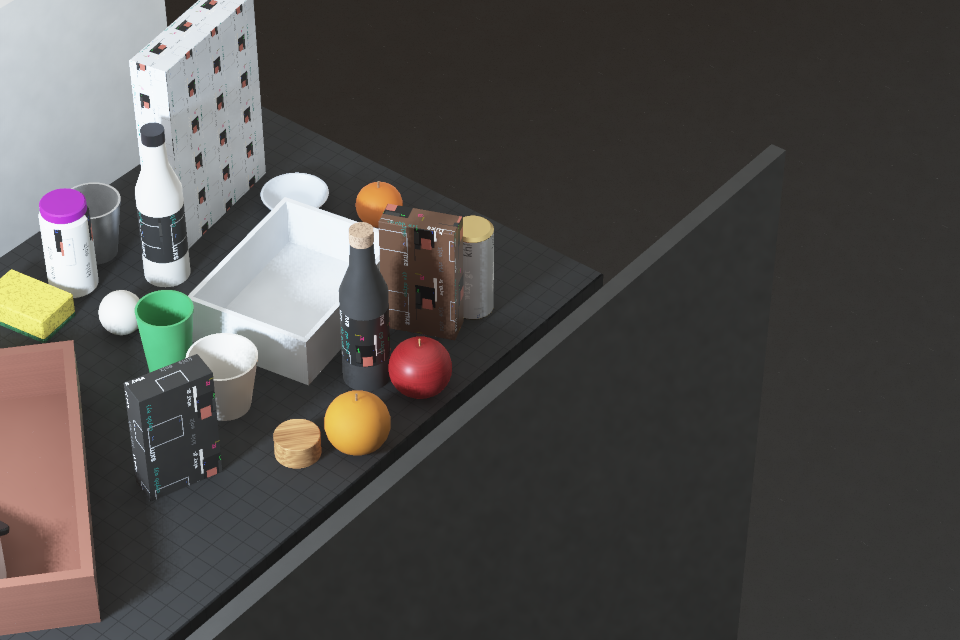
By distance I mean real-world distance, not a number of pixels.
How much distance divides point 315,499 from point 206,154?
0.56 m

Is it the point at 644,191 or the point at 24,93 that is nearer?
the point at 24,93

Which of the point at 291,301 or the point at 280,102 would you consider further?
the point at 280,102

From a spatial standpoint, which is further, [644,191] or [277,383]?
[644,191]

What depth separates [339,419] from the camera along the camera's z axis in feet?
9.57

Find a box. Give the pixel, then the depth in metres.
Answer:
(173, 427), 2.852 metres

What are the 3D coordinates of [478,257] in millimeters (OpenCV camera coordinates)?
(-2, -78, 3080)

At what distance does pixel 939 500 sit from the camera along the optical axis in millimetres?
4246

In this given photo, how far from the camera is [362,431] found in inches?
114.70

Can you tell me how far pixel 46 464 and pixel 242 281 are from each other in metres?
0.39

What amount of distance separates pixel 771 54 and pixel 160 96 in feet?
7.94

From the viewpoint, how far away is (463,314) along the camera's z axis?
3.14 metres

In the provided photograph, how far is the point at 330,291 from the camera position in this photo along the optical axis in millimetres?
3189

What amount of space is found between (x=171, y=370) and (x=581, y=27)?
266.5 cm

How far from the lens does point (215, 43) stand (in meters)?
3.15

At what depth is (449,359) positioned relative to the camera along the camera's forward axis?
3.02 metres

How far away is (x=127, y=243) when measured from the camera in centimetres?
326.9

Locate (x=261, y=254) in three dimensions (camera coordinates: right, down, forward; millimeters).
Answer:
(-284, -85, 3207)
